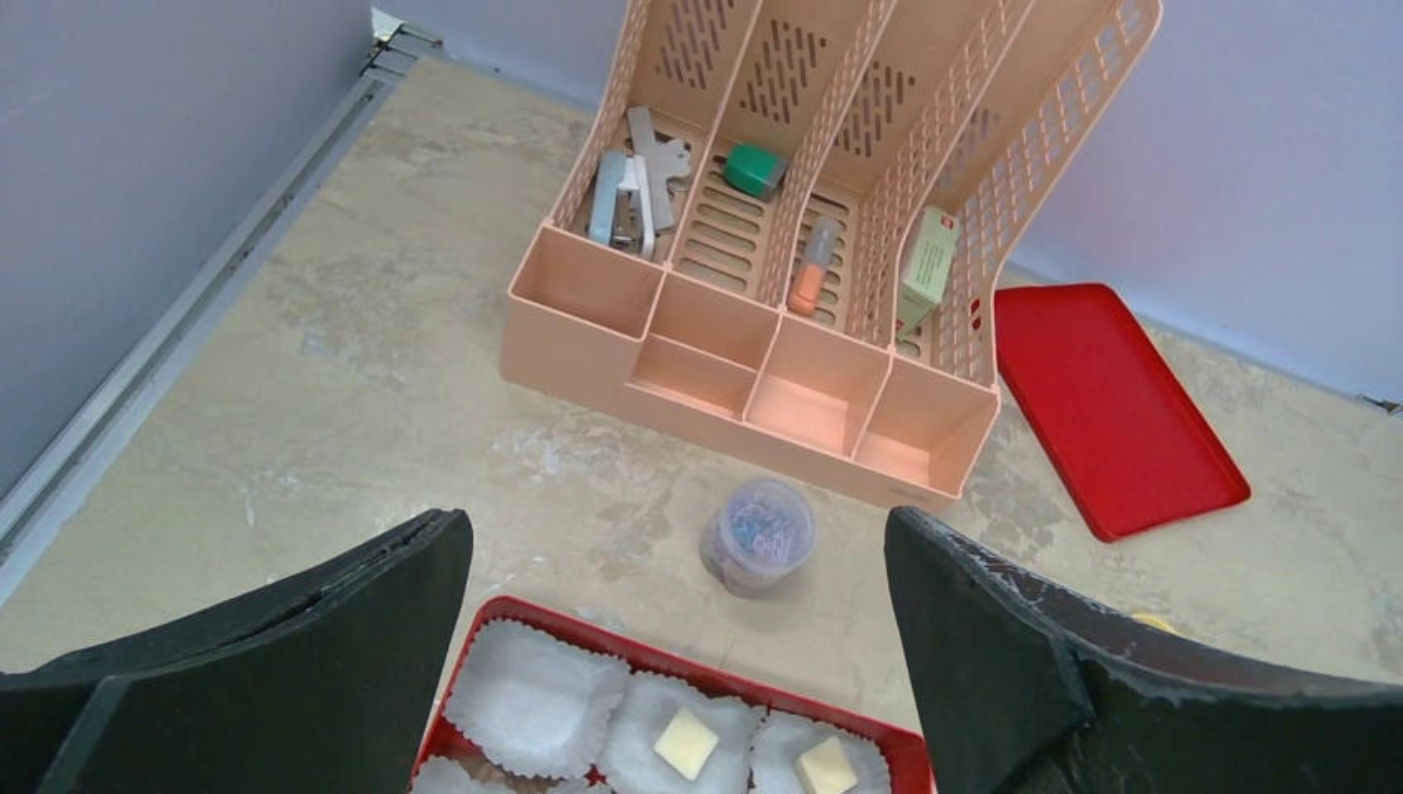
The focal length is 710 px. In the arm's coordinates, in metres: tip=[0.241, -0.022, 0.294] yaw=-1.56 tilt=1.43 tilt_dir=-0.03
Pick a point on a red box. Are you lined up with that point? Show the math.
Red box: pixel (904, 745)
Where the gripper would land, going straight down: (547, 733)
Error right in the image ≈ 0.190 m
Error up in the image ≈ 0.000 m
Image right, in the arm's axes = (cos(yaw), sin(yaw)) = (cos(-1.56), sin(-1.56)) = (0.011, -1.000)
Image up, in the arm's axes = (-sin(yaw), cos(yaw)) = (1.000, 0.011)
Move = error right * image right + error up * image up = 0.190 * (0.011, -1.000) + 0.000 * (1.000, 0.011) = (0.002, -0.190) m
New position = tip + move = (0.241, -0.022) + (0.002, -0.190) = (0.243, -0.212) m
Length of the move = sqrt(0.002^2 + (-0.190)^2) = 0.190 m
Lined up (within 0.02 m)? 0.190 >= 0.02, so no
